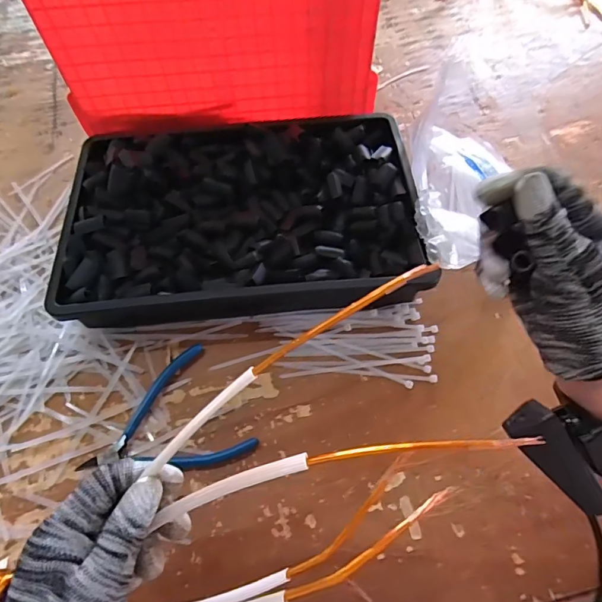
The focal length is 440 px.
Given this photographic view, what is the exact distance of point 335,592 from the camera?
13.41 inches

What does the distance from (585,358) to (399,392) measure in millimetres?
182

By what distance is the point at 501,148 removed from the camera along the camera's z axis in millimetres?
591

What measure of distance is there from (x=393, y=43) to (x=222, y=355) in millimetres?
596

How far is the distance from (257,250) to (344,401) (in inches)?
7.02

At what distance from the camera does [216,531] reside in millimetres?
364

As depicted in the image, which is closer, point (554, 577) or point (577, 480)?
point (577, 480)

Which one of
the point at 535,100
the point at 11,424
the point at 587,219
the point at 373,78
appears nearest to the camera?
the point at 587,219

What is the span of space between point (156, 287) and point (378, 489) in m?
0.28

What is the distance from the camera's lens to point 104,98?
0.55 meters

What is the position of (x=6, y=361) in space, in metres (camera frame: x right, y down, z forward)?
(-0.294, 0.061, 0.438)

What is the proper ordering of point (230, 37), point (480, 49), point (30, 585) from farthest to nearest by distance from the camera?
point (480, 49) > point (230, 37) > point (30, 585)

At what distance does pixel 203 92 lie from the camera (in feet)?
1.81

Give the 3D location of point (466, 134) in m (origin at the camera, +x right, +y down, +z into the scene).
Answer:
(0.230, -0.231, 0.608)

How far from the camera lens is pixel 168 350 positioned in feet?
1.47

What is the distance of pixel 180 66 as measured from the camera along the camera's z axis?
517 millimetres

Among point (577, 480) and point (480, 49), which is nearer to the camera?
point (577, 480)

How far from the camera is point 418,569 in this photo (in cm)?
34.6

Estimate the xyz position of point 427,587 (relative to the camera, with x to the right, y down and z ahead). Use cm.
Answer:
(9.8, 22.2, 33.9)

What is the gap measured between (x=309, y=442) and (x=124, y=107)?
1.538 ft

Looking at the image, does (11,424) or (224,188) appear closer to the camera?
(11,424)

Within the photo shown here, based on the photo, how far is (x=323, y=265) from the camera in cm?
45.5

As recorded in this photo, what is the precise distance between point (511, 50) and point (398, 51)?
0.584 ft
